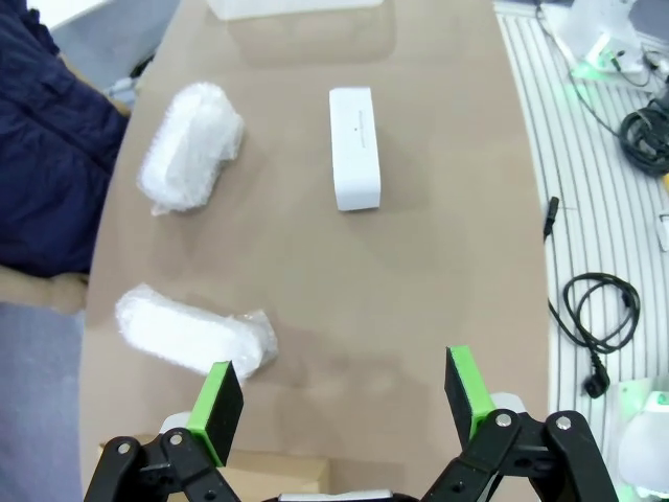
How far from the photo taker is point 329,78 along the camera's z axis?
1.632 ft

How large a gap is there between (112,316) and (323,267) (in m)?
0.294

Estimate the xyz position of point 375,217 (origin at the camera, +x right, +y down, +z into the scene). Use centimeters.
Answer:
(4.4, -4.7, 43.7)

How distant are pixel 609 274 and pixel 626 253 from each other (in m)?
0.058

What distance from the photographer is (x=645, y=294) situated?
494 mm

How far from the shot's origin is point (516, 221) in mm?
417

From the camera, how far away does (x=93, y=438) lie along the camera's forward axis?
40.2 centimetres

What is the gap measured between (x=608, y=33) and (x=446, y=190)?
1.818ft

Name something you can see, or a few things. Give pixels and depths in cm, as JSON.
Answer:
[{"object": "bare white clock", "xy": [354, 146], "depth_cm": 38.4}]

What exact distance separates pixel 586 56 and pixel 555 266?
1.553ft

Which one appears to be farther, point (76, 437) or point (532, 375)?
point (76, 437)

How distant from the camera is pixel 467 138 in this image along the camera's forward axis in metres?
0.451

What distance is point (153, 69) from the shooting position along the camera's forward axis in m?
0.554

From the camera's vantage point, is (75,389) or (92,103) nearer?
(92,103)

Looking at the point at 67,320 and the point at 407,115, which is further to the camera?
the point at 67,320

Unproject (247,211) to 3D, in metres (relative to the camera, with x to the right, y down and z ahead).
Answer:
(-0.112, -0.056, 0.457)

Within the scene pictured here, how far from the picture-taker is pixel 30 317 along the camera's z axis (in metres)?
1.526

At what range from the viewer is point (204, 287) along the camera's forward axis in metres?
0.438
